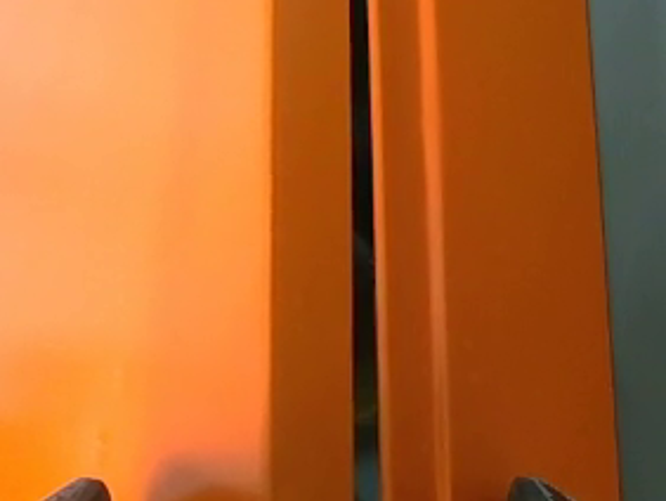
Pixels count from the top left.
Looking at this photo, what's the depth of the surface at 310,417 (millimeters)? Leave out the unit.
131

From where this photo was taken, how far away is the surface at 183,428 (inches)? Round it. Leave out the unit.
6

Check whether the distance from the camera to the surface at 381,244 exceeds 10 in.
no

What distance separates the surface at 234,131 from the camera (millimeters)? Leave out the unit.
149

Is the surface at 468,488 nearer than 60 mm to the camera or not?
no

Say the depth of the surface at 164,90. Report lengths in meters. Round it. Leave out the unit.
0.17

